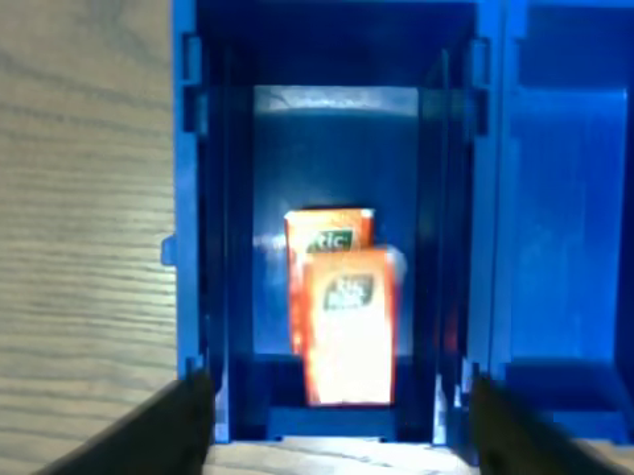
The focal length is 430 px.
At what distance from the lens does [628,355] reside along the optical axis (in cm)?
19.3

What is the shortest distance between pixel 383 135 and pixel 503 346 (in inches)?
4.33

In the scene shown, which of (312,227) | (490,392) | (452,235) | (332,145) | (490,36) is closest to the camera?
(490,392)

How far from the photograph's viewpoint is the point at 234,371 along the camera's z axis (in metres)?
0.16

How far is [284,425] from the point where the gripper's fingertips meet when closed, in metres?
0.09

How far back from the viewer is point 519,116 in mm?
199

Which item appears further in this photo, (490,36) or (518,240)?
(518,240)

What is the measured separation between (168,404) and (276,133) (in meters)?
0.14

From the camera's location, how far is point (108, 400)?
8.45 inches

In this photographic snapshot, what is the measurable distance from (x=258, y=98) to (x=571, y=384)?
199 millimetres

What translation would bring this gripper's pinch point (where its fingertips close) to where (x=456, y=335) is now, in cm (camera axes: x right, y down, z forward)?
(4.2, -0.4, 4.3)

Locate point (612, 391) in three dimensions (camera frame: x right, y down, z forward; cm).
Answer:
(13.9, 7.2, 19.4)

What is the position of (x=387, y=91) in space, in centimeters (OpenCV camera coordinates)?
(3.3, -6.7, 19.6)

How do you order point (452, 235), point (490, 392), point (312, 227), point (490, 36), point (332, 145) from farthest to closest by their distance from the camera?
point (332, 145), point (312, 227), point (452, 235), point (490, 36), point (490, 392)

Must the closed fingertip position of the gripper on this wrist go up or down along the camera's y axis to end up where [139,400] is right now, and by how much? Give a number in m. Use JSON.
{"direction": "down", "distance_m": 0.045}

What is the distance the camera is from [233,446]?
0.22 m

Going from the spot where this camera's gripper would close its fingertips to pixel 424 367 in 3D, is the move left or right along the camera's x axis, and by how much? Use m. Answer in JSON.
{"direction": "right", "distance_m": 0.041}

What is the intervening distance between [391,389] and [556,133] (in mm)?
142

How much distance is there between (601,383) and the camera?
0.20m

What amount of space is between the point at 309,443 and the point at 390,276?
0.365ft

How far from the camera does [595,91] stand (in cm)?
19.7

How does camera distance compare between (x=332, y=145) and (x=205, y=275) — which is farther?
(x=332, y=145)

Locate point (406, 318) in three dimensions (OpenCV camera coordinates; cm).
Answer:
(4.3, 3.9, 20.2)

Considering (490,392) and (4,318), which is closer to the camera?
(490,392)

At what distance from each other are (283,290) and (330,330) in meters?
0.05

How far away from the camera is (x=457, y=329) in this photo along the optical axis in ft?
0.45

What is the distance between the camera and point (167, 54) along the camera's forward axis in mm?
204
